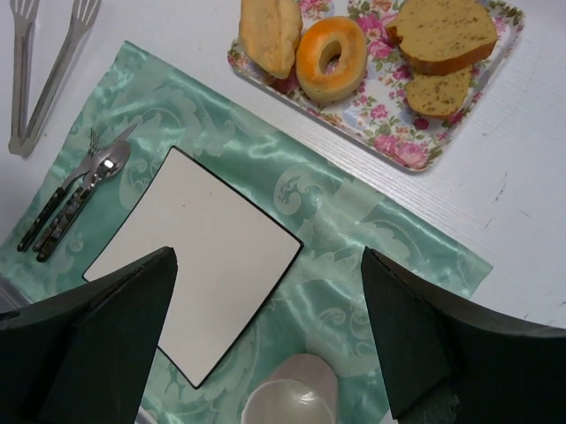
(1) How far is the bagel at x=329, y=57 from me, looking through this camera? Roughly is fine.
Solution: around 42 cm
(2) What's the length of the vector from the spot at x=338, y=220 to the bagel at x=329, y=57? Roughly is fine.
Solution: around 20 cm
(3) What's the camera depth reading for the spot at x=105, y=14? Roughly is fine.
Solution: around 52 cm
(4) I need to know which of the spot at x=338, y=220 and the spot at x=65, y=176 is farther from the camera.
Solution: the spot at x=65, y=176
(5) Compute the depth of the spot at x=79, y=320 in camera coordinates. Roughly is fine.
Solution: around 8 cm
